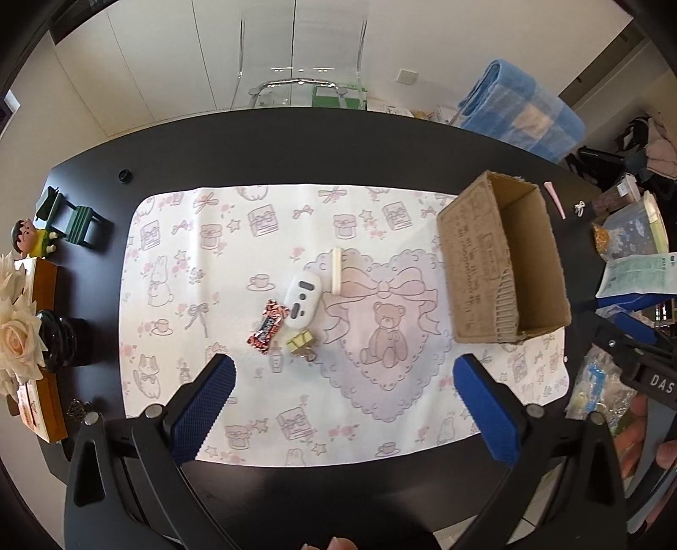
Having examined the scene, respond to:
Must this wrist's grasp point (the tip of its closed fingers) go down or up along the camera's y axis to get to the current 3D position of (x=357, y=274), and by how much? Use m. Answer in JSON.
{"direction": "up", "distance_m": 0.042}

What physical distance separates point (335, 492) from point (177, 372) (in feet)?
0.889

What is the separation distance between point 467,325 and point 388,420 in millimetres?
162

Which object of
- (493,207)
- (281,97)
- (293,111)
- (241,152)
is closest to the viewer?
(493,207)

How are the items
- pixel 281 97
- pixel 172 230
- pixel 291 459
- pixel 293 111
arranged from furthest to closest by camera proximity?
pixel 281 97 → pixel 293 111 → pixel 172 230 → pixel 291 459

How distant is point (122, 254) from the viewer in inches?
11.51

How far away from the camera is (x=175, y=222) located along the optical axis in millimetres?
317

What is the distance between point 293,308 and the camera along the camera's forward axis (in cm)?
30.6

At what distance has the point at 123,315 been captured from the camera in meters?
0.277

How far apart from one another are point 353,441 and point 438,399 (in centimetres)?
13.1

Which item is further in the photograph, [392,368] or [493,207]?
[392,368]

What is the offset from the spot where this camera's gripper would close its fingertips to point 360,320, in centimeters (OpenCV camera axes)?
(2.2, 1.7, 20.0)

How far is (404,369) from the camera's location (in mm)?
326

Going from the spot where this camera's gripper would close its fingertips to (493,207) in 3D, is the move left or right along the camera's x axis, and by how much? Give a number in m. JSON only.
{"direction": "right", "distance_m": 0.164}

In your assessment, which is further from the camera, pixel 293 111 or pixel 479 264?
pixel 293 111

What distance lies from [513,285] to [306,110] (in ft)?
1.381

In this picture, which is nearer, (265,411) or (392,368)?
(265,411)

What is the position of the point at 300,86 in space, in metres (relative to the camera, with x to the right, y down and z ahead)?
(-0.212, -0.945, 1.006)

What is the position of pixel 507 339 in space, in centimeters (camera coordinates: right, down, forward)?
(17.1, 6.3, 23.0)

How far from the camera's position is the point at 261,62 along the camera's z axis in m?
0.686

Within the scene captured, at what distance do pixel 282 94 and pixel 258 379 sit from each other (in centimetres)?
133.6

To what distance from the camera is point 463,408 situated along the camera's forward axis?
1.069ft

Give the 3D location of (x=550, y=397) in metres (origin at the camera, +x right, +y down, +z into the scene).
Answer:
(0.405, 0.230, 0.353)

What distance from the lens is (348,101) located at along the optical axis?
2.592 ft

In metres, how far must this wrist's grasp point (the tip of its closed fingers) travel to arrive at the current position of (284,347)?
0.199

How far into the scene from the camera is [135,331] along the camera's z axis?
0.276 metres

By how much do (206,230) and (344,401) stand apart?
0.292 m
